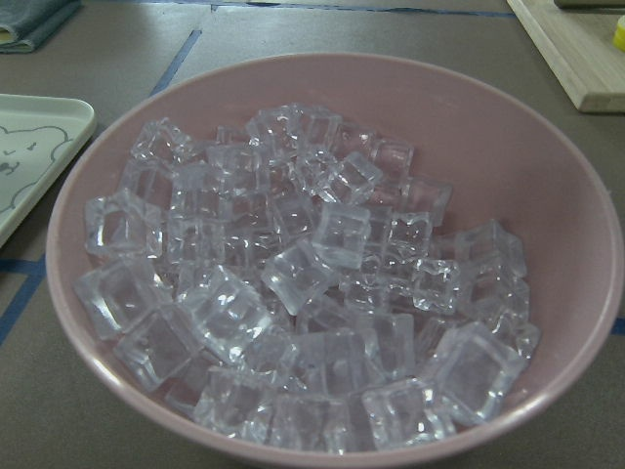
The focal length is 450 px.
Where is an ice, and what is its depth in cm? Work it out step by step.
Location: (148, 359)
Edges: (131, 370), (185, 322)
Apparent size = sqrt((185 - 131)**2 + (370 - 322)**2) = 72 px
True size ~ 2.5 cm
Distance from the camera = focal length * true size / apparent size = 450 * 2.5 / 72 = 15.6 cm
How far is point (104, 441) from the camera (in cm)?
20.1
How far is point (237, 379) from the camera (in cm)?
14.1
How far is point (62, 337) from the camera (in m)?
0.237
